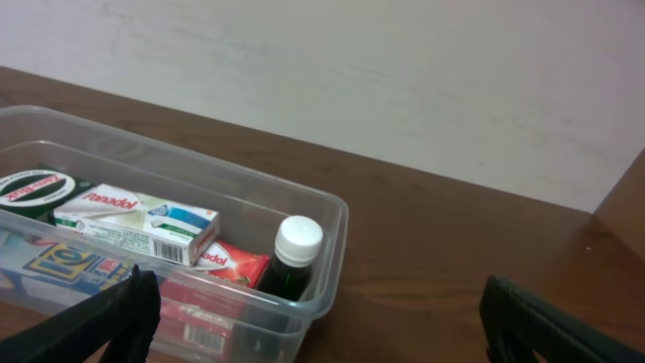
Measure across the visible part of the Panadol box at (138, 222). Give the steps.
True size: about 12.2 cm
Edge pixels: (64, 204), (211, 241)
Size in pixels = sqrt((211 - 64)^2 + (241 - 204)^2) = 152 px
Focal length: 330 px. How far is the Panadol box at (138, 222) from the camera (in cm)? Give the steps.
Distance = focal length * true size / size in pixels = 330 * 12.2 / 152 = 26.5 cm
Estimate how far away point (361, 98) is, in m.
0.569
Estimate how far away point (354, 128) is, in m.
0.595
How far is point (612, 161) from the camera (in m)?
0.598
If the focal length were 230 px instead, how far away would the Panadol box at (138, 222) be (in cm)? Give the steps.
Distance = focal length * true size / size in pixels = 230 * 12.2 / 152 = 18.5 cm
